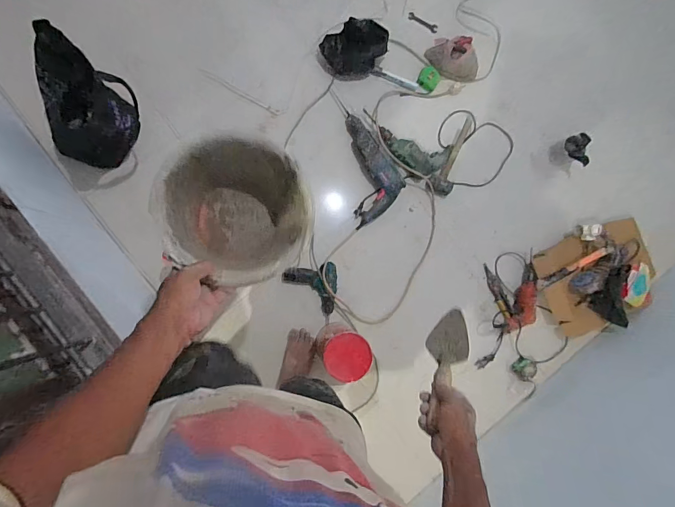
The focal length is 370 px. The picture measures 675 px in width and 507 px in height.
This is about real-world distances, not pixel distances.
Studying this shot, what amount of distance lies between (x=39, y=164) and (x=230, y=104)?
0.661m

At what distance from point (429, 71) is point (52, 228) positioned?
1.453 metres

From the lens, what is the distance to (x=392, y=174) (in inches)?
53.98

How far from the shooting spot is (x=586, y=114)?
1.434m

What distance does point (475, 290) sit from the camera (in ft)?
4.832

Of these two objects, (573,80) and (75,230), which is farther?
(573,80)

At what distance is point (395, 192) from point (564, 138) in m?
0.723

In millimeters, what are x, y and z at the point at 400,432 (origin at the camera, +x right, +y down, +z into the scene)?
(227, 642, 1329)

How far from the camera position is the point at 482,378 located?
1.431m

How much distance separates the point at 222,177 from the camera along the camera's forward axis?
0.747 m

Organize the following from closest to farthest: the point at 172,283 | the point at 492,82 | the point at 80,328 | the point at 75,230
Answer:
the point at 172,283
the point at 80,328
the point at 75,230
the point at 492,82

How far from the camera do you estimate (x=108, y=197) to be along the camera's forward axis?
4.293ft

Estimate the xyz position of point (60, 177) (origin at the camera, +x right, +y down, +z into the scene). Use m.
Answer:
(-0.932, -0.256, 1.247)

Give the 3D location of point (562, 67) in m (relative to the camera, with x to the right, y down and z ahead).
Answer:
(0.924, -0.765, 1.527)

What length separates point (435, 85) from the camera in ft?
4.851

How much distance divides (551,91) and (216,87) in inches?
51.58

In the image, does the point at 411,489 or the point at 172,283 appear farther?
the point at 411,489

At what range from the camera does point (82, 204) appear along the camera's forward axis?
4.176 ft

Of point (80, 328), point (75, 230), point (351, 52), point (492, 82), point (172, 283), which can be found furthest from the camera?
point (492, 82)

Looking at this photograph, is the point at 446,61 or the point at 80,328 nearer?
the point at 80,328

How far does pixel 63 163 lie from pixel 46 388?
0.875 metres

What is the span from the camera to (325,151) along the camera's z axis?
1.375 meters

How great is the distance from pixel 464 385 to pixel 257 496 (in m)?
1.359
